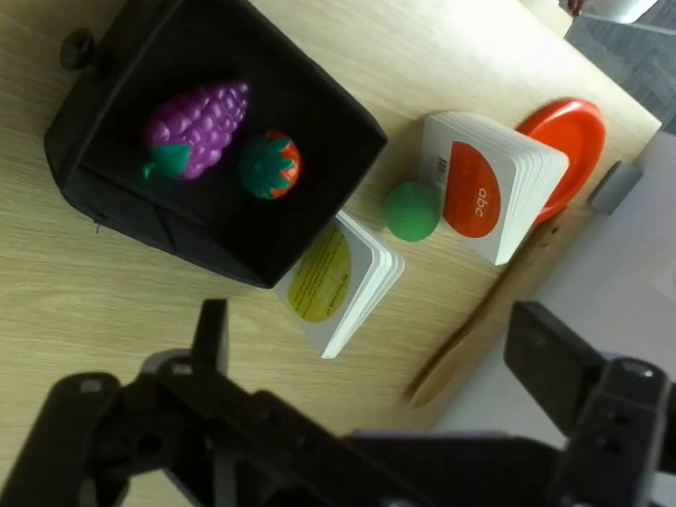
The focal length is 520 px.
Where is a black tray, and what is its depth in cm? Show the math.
Position in the image: (179, 44)
Endpoints: (91, 55), (326, 221)
Span in the image = √((326 − 91)² + (221 − 55)²) = 288 px
Physical span ≈ 18.4 cm
Distance = focal length × physical span / span in the image = 520 × 18.4 / 288 = 33.2 cm
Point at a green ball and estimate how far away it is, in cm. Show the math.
Position in the image: (411, 213)
Endpoints: (408, 182), (413, 241)
Span in the image = √((413 − 408)² + (241 − 182)²) = 59 px
Physical span ≈ 5.1 cm
Distance = focal length × physical span / span in the image = 520 × 5.1 / 59 = 44.9 cm
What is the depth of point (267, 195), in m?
0.355
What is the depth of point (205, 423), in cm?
9.7
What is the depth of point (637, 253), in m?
0.601
